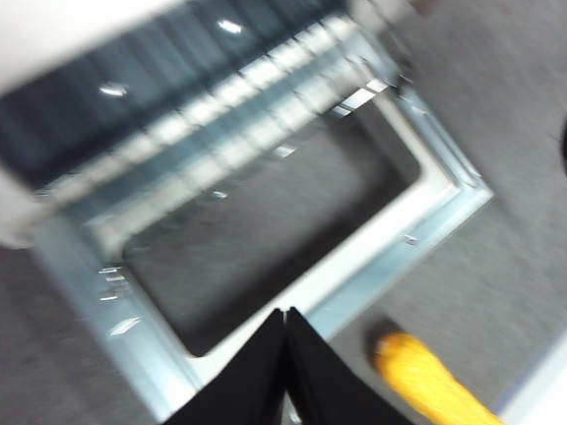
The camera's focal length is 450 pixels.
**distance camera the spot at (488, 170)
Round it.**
41 centimeters

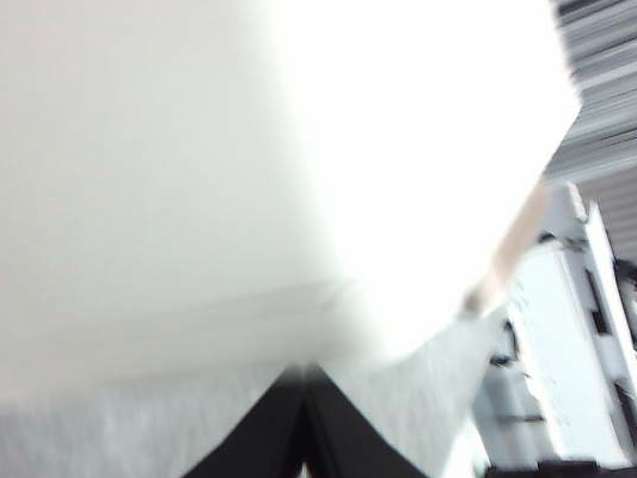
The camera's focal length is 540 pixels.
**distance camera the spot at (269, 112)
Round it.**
9 centimeters

